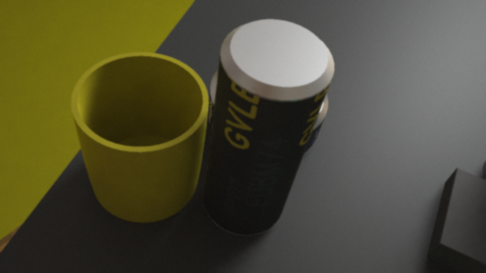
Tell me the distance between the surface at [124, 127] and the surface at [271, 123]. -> roughly 145 mm
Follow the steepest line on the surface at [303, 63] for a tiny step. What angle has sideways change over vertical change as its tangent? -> roughly 90°
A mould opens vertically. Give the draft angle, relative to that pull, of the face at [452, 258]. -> roughly 0°
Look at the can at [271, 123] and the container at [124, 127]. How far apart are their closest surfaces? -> roughly 4 mm
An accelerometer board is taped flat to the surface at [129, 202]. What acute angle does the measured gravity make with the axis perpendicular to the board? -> roughly 88°
